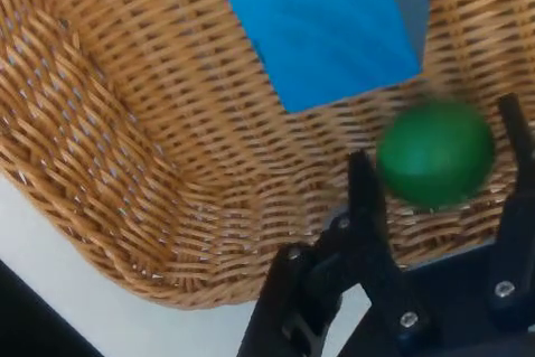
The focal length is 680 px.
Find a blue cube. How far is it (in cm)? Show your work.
Position in the image: (326, 28)
Edges: (250, 39), (423, 39)
Span in pixels = 423 - 250 = 173 px
True span ≈ 5.6 cm
Depth = focal length * true span / span in pixels = 680 * 5.6 / 173 = 22.0 cm
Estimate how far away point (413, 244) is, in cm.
29.5
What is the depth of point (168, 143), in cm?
32.4
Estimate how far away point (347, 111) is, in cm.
29.9
